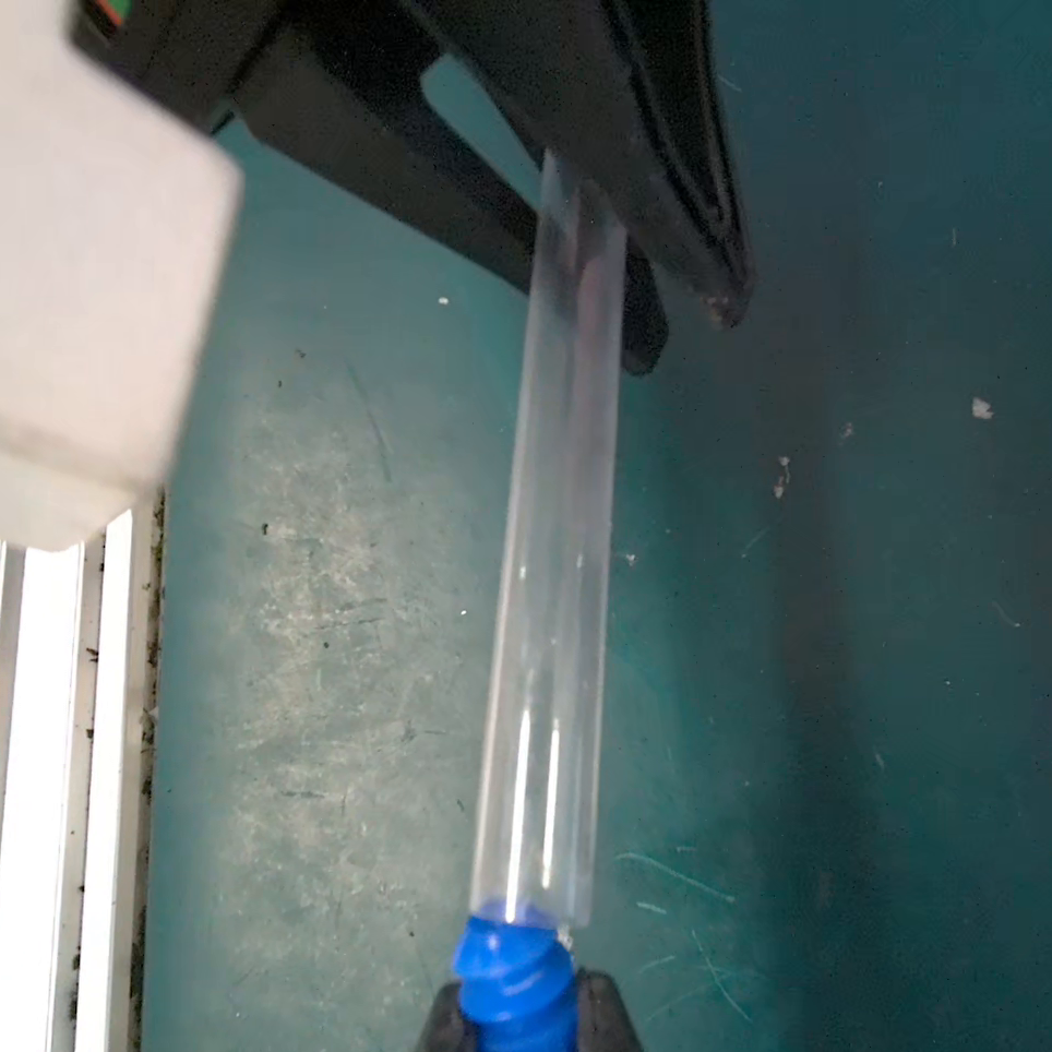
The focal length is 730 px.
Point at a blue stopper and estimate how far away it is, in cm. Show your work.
Pixel: (521, 1020)
Edges: (476, 1028), (573, 1028)
Size in the image = 573 - 476 = 97 px
Physical size ≈ 1.1 cm
Depth = focal length · physical size / size in the image = 730 · 1.1 / 97 = 8.3 cm
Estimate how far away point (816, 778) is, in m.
0.21
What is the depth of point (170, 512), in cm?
25.2
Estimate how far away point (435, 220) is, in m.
0.12
